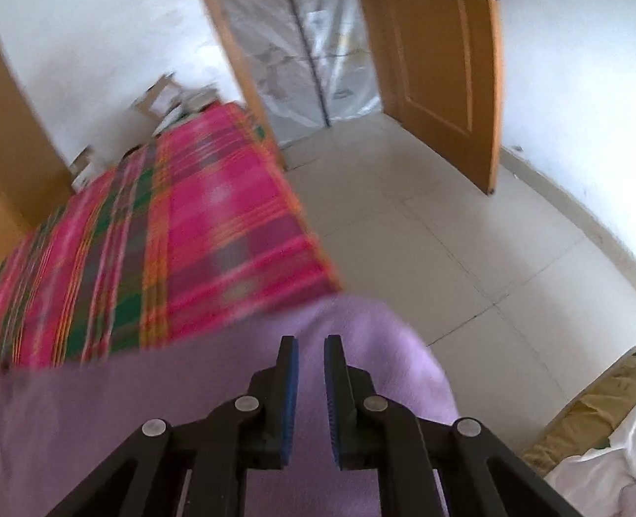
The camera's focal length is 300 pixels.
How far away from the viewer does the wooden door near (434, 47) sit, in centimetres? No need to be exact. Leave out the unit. 97
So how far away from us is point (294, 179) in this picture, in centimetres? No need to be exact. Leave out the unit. 154
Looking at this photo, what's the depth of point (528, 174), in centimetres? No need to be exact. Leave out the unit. 109
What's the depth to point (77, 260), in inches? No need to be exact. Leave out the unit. 12
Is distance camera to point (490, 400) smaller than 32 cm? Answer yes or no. No
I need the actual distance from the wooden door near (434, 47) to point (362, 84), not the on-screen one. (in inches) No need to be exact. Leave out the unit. 31
